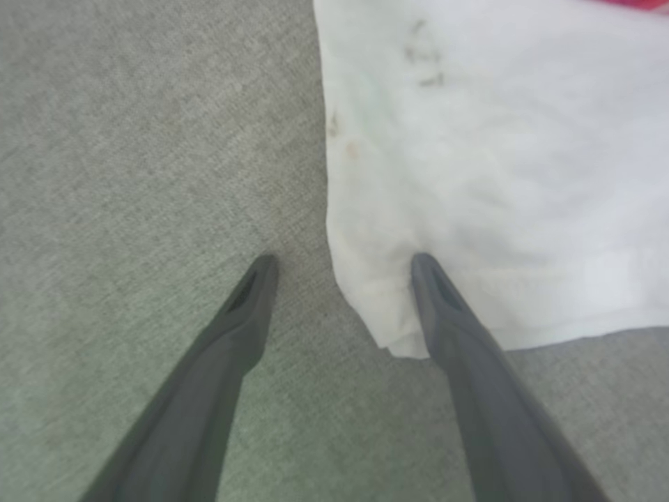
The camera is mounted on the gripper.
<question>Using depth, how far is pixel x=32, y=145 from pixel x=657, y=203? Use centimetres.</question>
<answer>approx 18.6cm</answer>
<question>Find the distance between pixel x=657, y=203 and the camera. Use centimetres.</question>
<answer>8.5cm.</answer>
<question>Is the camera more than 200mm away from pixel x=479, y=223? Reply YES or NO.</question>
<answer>NO.</answer>
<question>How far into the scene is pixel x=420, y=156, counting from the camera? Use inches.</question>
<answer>Close to 3.6in.</answer>
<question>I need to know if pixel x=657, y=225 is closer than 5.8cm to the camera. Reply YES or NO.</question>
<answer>NO.</answer>
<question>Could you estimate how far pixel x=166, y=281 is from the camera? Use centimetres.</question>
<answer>It's about 10.3cm away.</answer>
